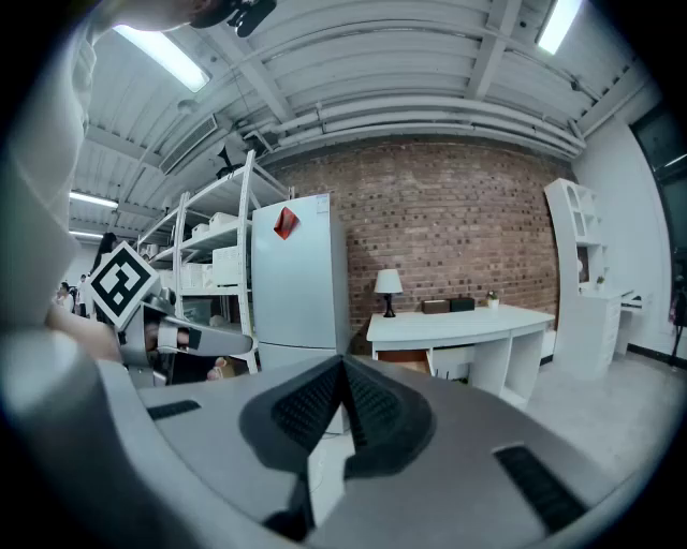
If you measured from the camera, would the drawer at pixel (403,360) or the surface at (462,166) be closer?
The drawer at pixel (403,360).
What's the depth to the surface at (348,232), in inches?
56.4 inches.
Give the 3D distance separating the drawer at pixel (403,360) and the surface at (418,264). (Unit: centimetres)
79.2 centimetres.
